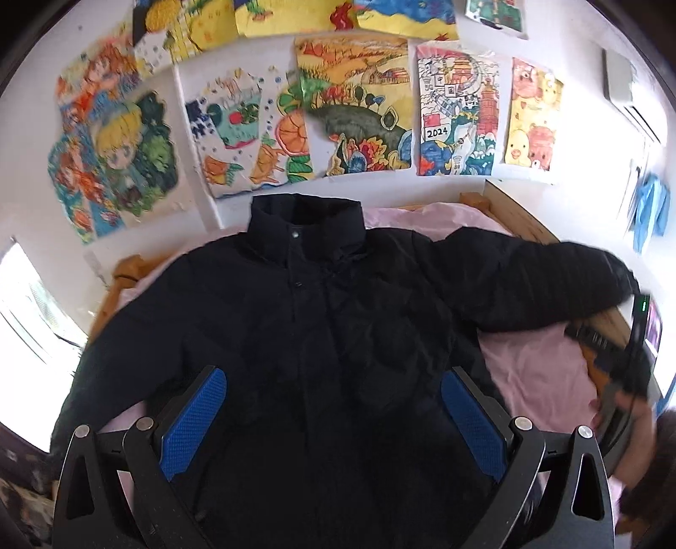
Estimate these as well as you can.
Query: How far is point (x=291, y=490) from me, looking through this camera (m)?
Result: Looks like 0.220 m.
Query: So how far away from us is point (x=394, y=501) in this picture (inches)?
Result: About 7.8 in.
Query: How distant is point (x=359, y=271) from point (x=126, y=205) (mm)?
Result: About 664 mm.
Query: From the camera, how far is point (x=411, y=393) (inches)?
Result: 12.7 in from the camera.
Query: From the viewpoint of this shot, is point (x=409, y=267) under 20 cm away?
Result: Nope
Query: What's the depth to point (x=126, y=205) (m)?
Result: I'd estimate 0.529 m.
